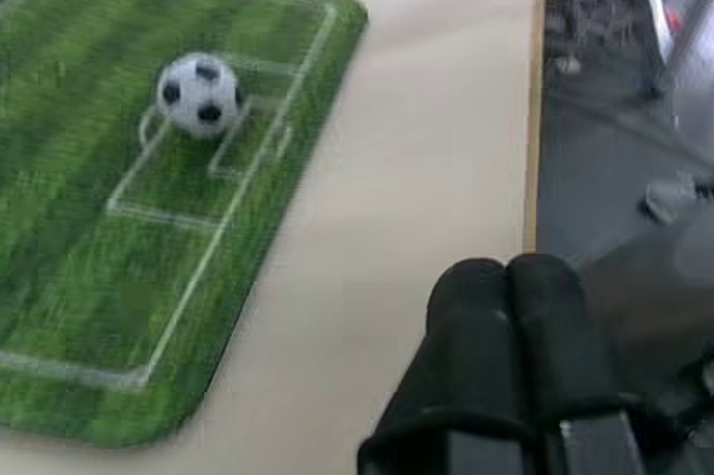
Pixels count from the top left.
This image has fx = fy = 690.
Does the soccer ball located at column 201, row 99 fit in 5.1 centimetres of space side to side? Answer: Yes
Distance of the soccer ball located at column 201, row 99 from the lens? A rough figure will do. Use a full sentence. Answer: The estimated depth of the soccer ball located at column 201, row 99 from the camera is 19 centimetres.
